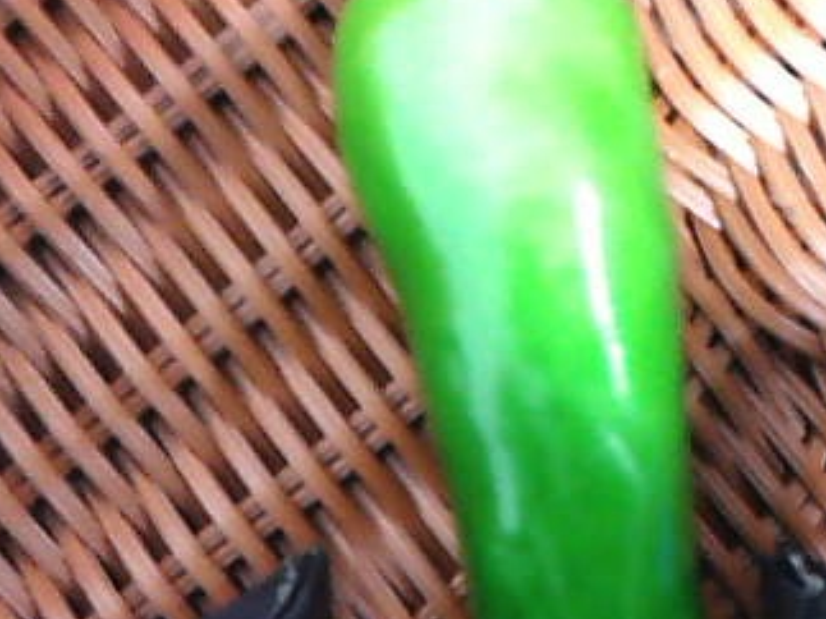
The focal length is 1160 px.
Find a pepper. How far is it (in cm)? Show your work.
Location: (530, 425)
Opposite edges: (419, 376), (682, 331)
Size in the image = sqrt((682 - 419)^2 + (376 - 331)^2) = 267 px
Actual size: about 2.8 cm
Distance from the camera = focal length * actual size / size in the image = 1160 * 2.8 / 267 = 12.2 cm
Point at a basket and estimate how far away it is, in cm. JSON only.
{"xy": [95, 246], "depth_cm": 14.1}
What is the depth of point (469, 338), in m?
0.117
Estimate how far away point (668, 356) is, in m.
0.122
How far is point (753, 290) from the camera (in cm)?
14.0
